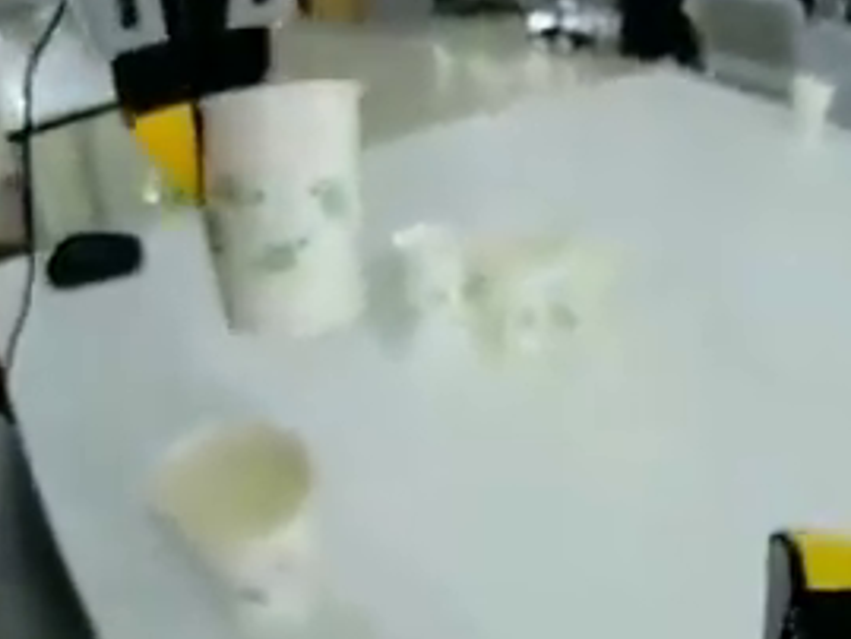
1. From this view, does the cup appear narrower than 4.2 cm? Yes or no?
no
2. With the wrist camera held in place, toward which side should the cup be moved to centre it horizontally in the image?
right
